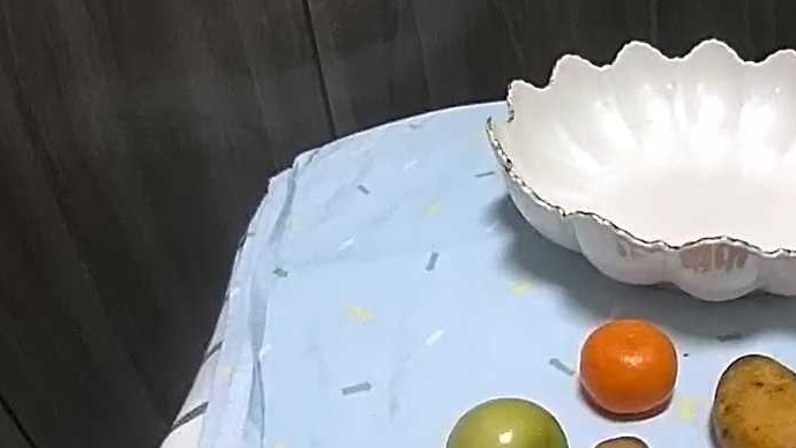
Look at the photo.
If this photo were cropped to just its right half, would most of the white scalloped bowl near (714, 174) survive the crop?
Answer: yes
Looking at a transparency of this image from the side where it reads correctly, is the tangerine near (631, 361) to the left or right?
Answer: right
